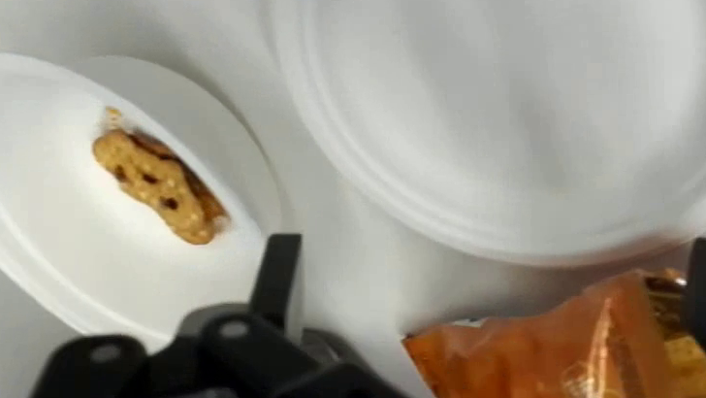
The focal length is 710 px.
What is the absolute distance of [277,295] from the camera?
5.07 inches

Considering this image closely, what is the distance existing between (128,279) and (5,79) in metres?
0.114

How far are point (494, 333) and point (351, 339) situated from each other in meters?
0.106

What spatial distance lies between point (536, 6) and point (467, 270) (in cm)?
11.3

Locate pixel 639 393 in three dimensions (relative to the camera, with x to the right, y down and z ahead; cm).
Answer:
(7.5, 5.1, 18.7)

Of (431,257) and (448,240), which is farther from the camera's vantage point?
(431,257)

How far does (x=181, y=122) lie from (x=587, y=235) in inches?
5.49

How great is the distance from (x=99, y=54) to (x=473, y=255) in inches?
6.70

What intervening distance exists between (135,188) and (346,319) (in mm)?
113

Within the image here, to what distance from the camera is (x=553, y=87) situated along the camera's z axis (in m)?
0.214

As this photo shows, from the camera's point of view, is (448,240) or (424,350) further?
(424,350)

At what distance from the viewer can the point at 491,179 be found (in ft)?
0.797

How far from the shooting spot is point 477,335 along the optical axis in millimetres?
260

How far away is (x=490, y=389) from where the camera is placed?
0.791ft

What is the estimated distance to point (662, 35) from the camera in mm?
191

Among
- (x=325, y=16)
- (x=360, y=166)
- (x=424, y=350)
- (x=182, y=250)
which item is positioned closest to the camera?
(x=325, y=16)

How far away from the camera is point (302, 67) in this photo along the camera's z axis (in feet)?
0.793

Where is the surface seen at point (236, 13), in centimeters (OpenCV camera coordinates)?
(-4.1, -6.5, 24.8)

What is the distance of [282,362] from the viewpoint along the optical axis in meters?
0.105

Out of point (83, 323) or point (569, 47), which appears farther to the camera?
point (83, 323)

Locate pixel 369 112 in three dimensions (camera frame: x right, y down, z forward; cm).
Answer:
(0.6, -3.0, 24.7)

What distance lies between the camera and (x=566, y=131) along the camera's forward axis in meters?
0.220

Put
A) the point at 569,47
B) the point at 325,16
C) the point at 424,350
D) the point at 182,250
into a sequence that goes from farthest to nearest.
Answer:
the point at 182,250 > the point at 424,350 > the point at 325,16 > the point at 569,47
